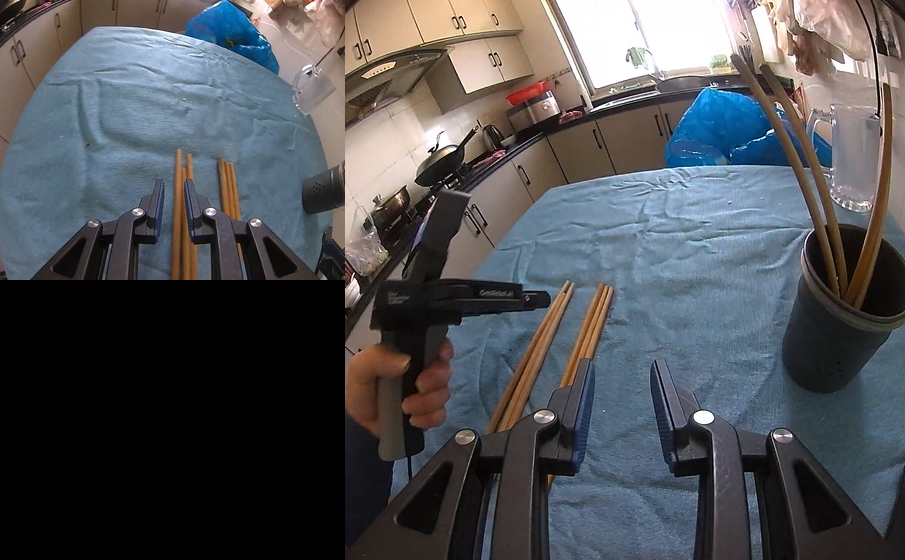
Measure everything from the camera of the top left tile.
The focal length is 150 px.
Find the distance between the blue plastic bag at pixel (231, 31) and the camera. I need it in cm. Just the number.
47.5
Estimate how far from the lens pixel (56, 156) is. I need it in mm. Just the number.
120
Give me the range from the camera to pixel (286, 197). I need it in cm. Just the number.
16.5
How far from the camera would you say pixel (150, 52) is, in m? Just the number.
0.233
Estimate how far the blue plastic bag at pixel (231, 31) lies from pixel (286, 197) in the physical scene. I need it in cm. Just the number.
65.1
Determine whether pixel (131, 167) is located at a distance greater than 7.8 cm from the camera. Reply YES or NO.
YES
